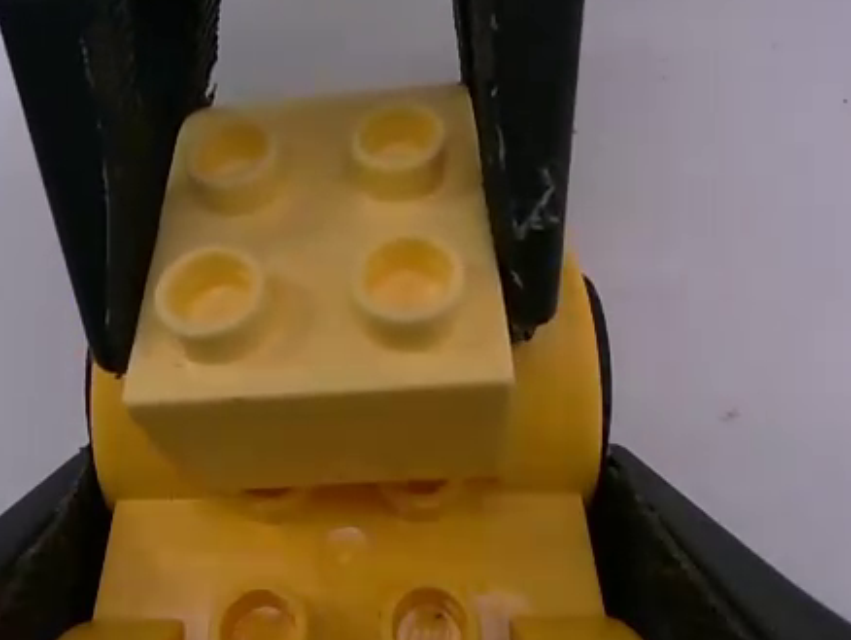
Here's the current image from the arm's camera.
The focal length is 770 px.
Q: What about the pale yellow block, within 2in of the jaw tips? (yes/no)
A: Yes
